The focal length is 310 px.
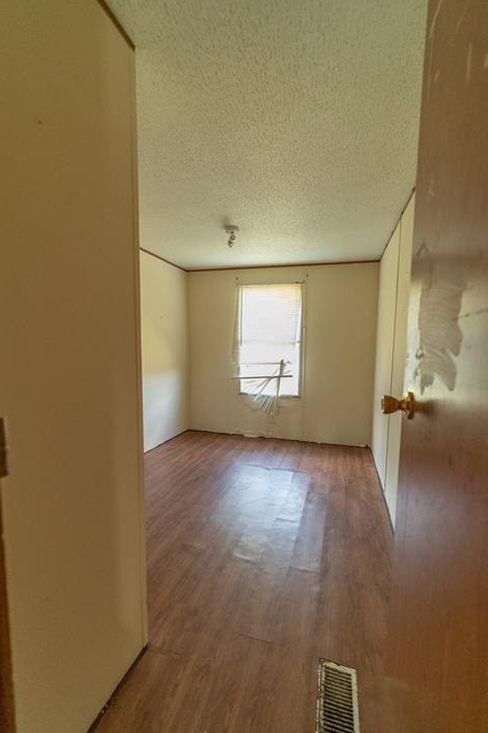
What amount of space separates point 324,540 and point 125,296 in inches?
79.2

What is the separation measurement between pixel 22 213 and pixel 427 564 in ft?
4.03

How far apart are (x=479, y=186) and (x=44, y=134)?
3.24 ft

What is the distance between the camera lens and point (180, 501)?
264 cm

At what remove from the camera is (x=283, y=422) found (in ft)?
14.7

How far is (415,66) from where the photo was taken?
48.9 inches

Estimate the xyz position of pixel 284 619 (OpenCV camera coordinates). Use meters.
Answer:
(0.19, 1.23, 1.47)

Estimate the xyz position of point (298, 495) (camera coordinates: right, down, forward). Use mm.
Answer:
(494, 1179, 2800)

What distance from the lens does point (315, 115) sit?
4.92 feet

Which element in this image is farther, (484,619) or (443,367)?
(443,367)

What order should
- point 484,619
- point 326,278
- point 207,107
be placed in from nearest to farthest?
point 484,619
point 207,107
point 326,278

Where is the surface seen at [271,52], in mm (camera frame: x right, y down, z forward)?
(101, -1148, 1189)

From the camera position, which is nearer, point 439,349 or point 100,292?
point 439,349

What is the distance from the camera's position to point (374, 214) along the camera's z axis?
2.60 meters

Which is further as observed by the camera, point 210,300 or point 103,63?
point 210,300

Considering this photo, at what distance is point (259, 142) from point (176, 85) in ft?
1.65

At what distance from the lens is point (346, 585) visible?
1702mm

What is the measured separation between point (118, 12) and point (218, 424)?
4.25 m

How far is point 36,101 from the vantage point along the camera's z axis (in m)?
0.78

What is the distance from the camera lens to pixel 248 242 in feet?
10.9

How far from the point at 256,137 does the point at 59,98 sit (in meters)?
1.08

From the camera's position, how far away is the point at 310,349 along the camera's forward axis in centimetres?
430

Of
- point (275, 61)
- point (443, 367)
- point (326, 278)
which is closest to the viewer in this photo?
point (443, 367)
